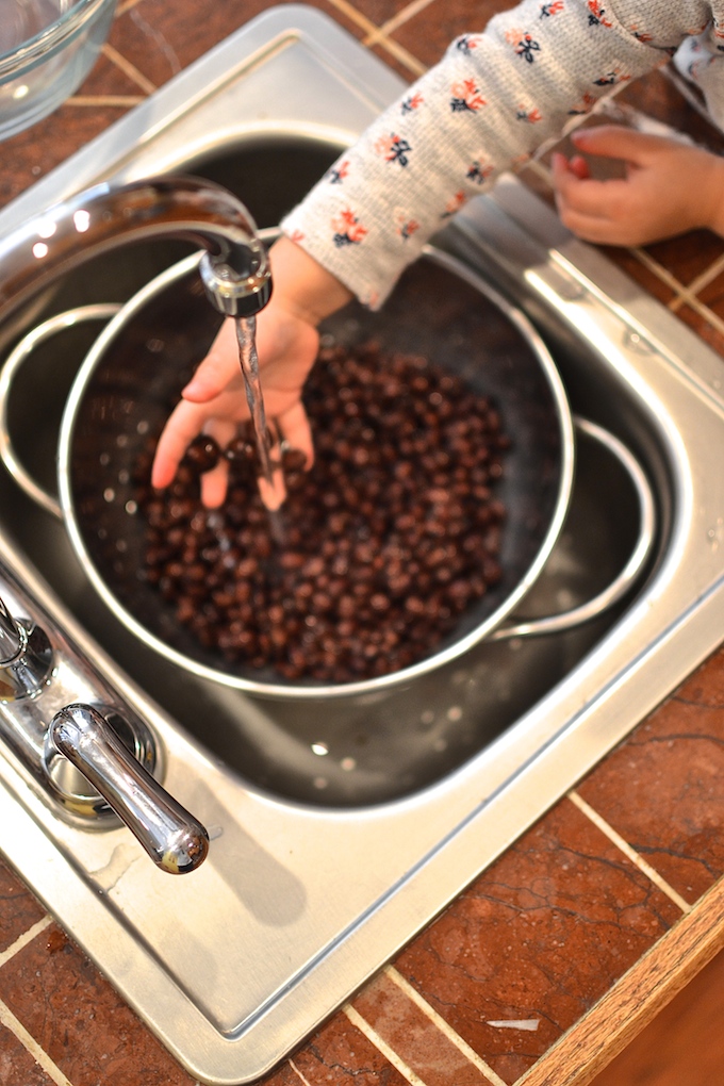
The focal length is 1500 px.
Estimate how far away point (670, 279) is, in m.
0.812
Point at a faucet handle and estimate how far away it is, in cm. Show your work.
Location: (128, 788)
Endpoints: (59, 711), (198, 866)
Span in pixels = sqrt((198 - 59)**2 + (866 - 711)**2) = 208 px
Physical span ~ 8.5 cm
Depth = focal length * physical span / span in pixels = 1500 * 8.5 / 208 = 61.3 cm
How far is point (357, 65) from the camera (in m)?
0.843
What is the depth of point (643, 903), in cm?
69.6
